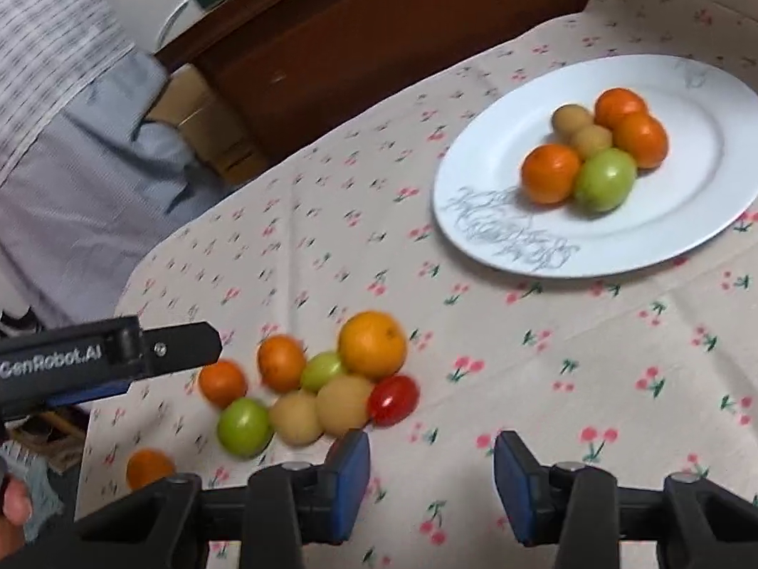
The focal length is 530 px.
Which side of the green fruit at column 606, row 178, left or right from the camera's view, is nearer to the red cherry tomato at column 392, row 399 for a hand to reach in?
Left.
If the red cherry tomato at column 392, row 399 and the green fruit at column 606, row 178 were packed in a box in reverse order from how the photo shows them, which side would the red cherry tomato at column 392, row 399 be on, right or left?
Right.
